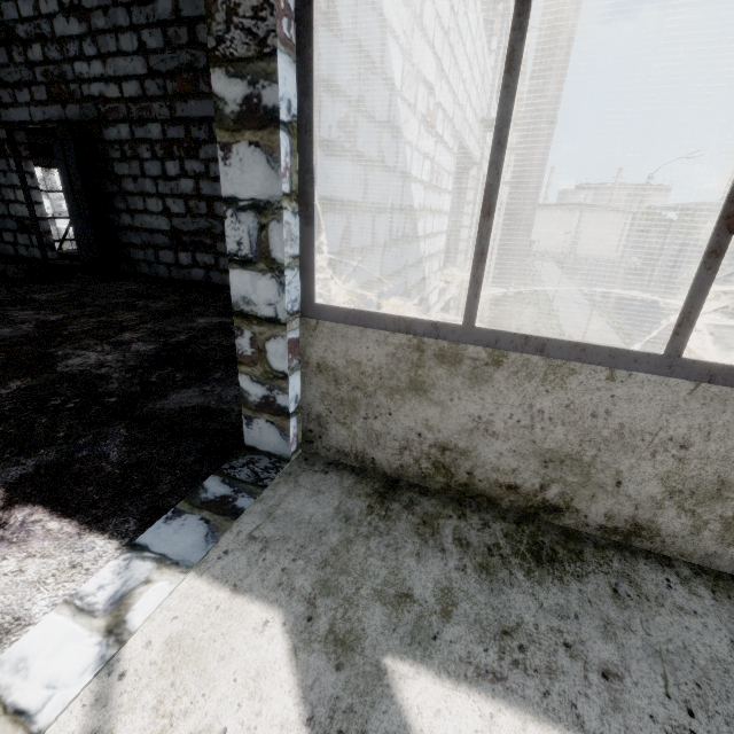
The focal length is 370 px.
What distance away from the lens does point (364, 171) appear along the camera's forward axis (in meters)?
2.20

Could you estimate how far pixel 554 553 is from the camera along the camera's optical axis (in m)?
1.55

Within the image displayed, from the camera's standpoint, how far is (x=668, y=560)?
1.55 meters

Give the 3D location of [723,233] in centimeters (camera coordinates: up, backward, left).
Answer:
(42, -114, -111)

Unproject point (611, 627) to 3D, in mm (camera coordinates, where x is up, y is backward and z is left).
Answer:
(-911, -1281, -855)

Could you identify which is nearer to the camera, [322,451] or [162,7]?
[322,451]

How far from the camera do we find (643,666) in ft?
3.85

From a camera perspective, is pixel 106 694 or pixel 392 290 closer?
pixel 106 694

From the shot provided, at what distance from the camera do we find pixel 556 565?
1.50m

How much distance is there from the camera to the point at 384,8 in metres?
2.05

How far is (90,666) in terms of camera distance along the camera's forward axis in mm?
1082

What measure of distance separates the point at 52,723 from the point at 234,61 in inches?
84.3

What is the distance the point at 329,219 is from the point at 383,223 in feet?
2.99

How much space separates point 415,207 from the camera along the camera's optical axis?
3.48 metres

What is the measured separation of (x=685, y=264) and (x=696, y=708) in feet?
161

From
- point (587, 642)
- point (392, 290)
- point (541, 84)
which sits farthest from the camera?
point (541, 84)

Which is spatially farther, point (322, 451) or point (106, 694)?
point (322, 451)

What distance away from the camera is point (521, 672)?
44.9 inches

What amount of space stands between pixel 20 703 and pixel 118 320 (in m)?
3.81

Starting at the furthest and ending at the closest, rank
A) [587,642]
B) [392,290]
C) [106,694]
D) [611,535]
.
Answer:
[392,290] → [611,535] → [587,642] → [106,694]

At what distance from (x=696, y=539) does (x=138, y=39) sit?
7499mm

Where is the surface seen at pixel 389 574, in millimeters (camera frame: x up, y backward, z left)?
(-803, -1424, -87)

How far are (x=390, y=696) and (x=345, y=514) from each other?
703mm
